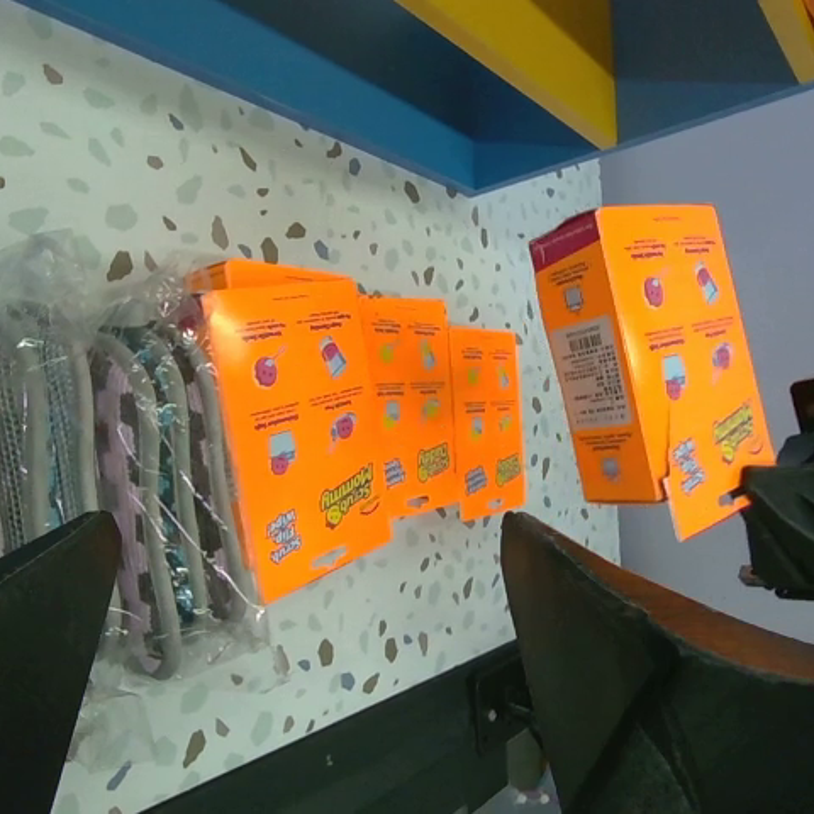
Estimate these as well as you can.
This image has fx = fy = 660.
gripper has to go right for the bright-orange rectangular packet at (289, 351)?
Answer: no
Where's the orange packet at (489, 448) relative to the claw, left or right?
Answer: right
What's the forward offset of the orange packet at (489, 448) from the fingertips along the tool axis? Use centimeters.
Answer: 26 centimeters
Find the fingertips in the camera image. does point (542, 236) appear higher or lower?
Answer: higher
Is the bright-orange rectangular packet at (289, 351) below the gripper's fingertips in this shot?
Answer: no
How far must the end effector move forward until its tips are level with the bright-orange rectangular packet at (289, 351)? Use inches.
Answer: 6 inches
